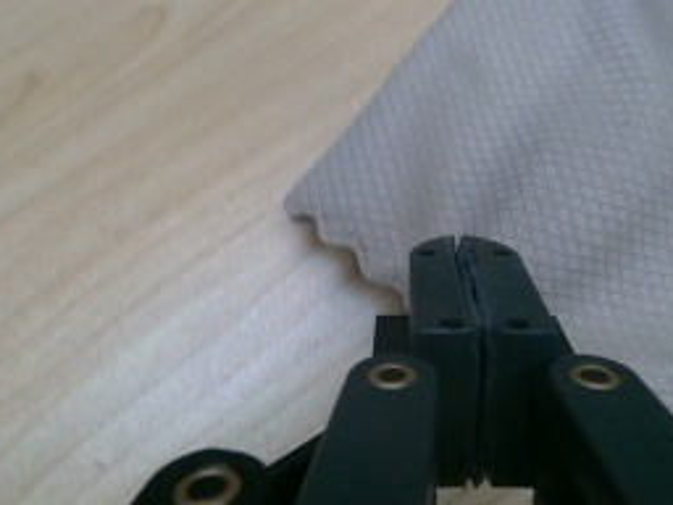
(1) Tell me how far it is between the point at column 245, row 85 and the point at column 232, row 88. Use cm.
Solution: Approx. 0.4 cm.
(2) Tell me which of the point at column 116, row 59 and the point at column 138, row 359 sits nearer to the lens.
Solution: The point at column 138, row 359.
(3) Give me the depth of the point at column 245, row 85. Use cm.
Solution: Approx. 16.5 cm.
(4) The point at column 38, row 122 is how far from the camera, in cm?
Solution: Approx. 17.2 cm.
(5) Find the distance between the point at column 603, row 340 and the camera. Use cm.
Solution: Approx. 10.7 cm.
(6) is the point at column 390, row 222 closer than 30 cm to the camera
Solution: Yes.
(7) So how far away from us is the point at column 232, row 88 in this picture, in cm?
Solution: Approx. 16.6 cm.
